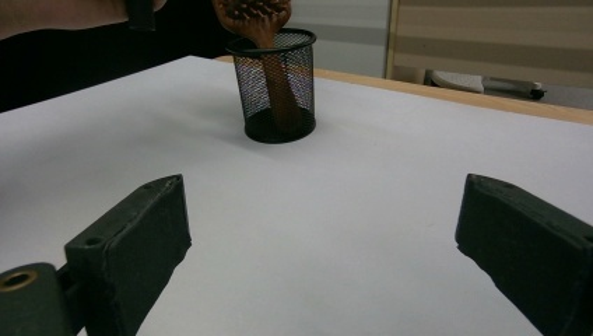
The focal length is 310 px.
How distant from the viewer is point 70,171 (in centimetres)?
31.1

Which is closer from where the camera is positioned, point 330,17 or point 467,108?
point 467,108

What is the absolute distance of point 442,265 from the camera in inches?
7.38

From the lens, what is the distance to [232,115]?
1.298 feet

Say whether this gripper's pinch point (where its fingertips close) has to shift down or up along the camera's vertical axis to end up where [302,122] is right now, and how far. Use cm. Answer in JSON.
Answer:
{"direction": "up", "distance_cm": 5.4}

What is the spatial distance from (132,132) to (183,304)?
10.70 inches

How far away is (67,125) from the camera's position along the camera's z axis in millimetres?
409

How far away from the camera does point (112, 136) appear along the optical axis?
0.371m

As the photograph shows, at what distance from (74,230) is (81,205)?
3.3 centimetres

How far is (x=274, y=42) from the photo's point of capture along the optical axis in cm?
33.5

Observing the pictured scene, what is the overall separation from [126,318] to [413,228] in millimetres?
192

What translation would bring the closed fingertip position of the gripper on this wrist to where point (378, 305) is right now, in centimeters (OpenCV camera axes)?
(3.7, 7.1, 5.7)

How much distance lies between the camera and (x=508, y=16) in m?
1.107

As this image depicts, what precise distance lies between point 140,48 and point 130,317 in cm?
112.7

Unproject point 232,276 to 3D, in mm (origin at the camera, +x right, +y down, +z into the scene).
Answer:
(-40, 69, 193)

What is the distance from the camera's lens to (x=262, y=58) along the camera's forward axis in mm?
275

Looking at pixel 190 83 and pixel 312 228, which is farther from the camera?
pixel 190 83

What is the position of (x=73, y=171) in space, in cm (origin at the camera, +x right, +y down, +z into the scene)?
(-22.9, 0.4, 31.0)

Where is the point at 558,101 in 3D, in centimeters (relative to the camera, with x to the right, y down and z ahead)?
(146.4, -36.8, 168.1)

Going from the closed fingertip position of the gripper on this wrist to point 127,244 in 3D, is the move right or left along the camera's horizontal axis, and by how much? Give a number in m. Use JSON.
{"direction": "left", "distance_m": 0.044}

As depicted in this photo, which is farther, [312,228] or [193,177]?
[193,177]

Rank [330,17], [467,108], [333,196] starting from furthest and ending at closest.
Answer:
[330,17]
[467,108]
[333,196]

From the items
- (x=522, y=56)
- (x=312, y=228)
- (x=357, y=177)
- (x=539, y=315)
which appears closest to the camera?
(x=539, y=315)

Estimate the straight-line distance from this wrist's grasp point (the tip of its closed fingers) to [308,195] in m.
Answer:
0.142

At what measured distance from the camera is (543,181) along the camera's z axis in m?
0.243

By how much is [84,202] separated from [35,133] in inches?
8.34

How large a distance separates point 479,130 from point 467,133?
0.048 feet
